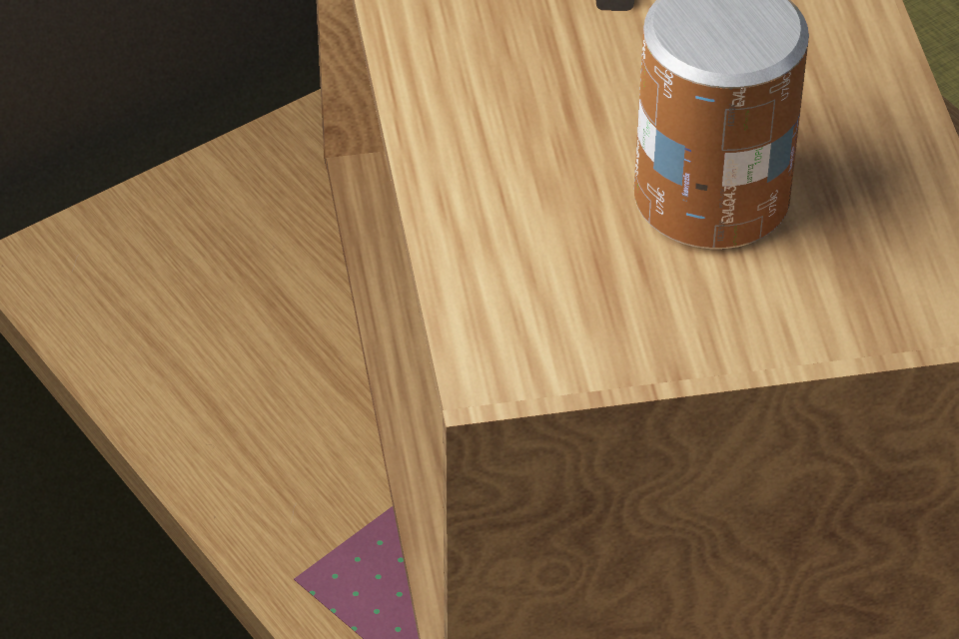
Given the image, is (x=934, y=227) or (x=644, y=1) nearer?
(x=934, y=227)

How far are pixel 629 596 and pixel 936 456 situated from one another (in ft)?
0.531

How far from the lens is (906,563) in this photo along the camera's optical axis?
1426 mm

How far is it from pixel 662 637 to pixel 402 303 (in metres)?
0.363

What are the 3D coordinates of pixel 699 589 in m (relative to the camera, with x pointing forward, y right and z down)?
(1.412, 0.106, 0.130)

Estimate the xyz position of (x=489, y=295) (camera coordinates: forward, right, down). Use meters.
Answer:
(1.348, 0.005, -0.011)

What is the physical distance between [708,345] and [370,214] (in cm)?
48.9

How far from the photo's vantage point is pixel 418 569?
1594mm

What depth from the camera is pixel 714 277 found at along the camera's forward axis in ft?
4.451

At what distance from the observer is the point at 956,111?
73.18 inches

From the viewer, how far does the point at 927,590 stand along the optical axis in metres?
1.445

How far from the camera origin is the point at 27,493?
6.579ft

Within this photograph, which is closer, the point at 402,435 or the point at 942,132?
the point at 942,132

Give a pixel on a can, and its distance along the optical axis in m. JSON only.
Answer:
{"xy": [718, 118], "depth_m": 1.303}

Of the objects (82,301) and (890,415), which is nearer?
(890,415)

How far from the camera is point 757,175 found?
52.50 inches

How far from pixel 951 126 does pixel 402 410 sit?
0.395 m

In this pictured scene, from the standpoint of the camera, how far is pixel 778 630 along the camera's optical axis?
144.8 centimetres
